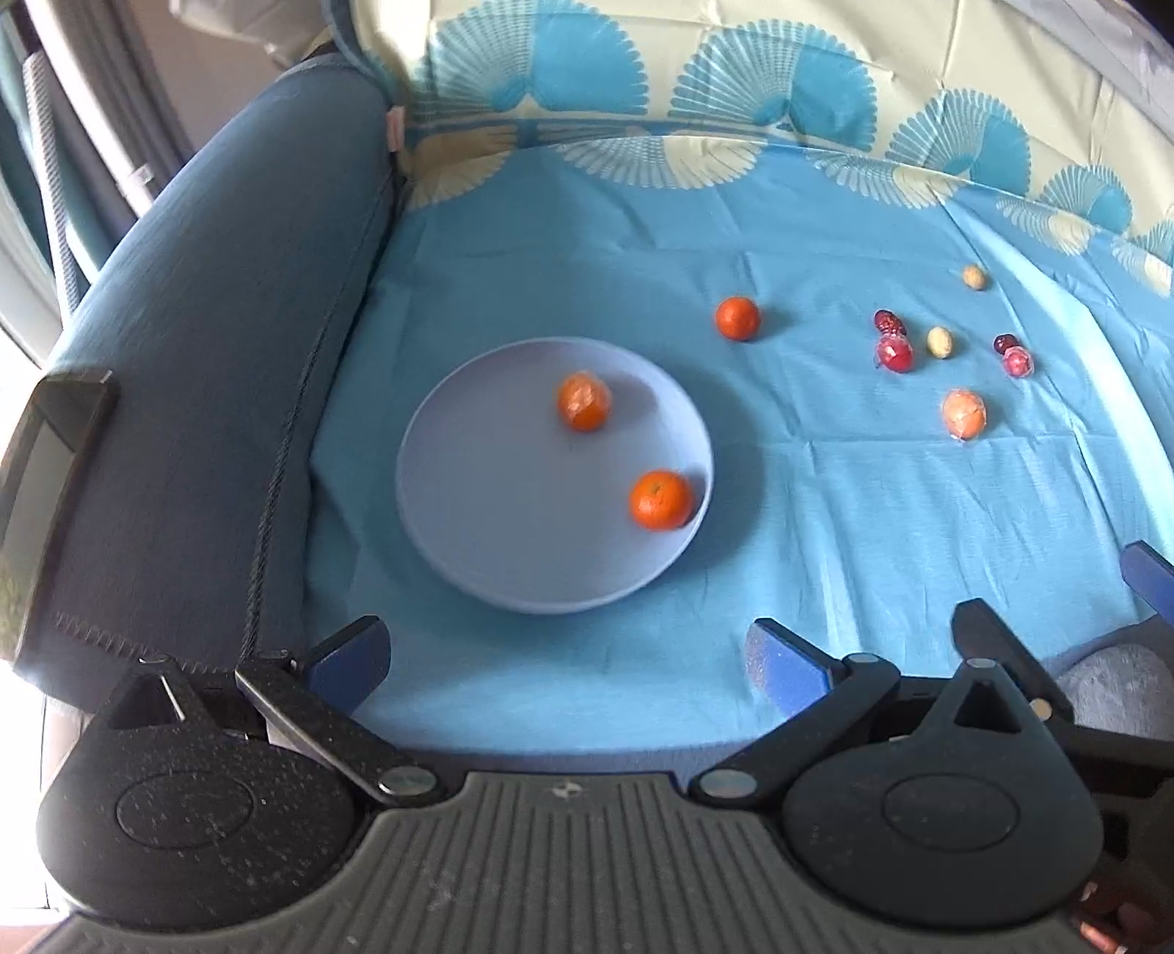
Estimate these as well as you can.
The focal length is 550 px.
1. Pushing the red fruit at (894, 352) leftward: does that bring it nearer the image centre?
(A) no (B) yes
B
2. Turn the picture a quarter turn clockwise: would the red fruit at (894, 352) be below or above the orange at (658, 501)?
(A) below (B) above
A
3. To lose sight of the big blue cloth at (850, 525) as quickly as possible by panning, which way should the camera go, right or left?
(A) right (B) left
B
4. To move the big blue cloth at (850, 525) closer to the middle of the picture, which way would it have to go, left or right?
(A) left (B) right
A
